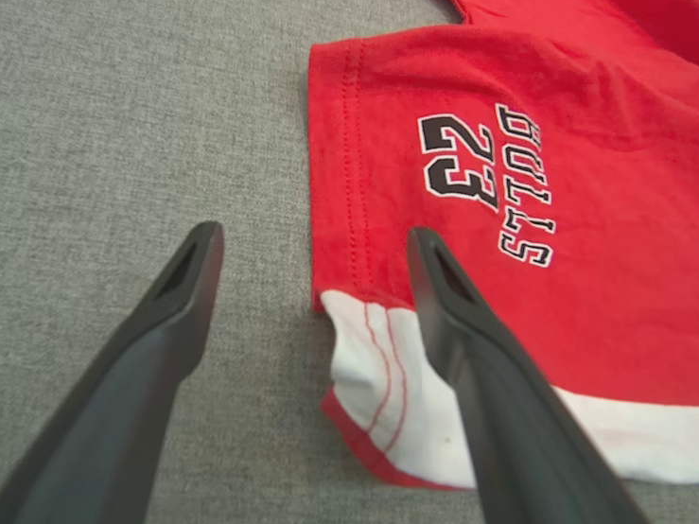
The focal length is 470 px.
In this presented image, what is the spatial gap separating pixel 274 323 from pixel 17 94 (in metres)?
0.10

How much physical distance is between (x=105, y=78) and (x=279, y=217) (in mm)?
67

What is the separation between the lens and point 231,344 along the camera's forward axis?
115mm

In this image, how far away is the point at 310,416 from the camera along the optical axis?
117 millimetres

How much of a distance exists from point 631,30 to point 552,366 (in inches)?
7.53

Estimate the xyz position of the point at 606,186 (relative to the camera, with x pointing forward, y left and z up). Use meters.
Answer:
(0.176, -0.094, 0.028)

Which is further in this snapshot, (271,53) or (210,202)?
(271,53)

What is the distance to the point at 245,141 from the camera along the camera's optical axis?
13.5 centimetres

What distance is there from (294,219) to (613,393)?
10.7 cm

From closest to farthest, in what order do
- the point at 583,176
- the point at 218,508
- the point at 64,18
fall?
the point at 218,508, the point at 64,18, the point at 583,176

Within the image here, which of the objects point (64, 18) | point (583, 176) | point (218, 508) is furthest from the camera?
point (583, 176)

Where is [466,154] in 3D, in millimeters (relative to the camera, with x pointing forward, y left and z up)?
(143, -36, 33)

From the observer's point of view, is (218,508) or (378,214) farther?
(378,214)

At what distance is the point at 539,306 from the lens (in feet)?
0.48

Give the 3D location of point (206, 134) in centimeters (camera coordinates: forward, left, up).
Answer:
(13.1, 4.2, 3.8)

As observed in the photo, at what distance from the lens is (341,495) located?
0.377 ft

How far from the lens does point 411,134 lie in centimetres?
14.6

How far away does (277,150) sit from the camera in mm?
138

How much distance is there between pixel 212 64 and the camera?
5.56 inches

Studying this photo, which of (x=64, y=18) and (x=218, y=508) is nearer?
(x=218, y=508)

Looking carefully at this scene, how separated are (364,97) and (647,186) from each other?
117 millimetres

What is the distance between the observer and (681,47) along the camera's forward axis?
0.23m
